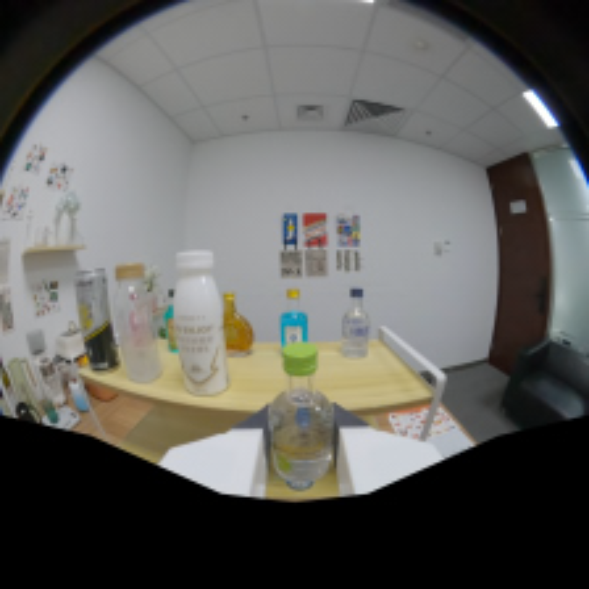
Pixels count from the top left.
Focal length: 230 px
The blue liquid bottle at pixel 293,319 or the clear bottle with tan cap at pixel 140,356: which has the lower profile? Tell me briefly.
It's the blue liquid bottle.
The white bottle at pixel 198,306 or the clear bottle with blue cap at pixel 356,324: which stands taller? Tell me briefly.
It's the white bottle.
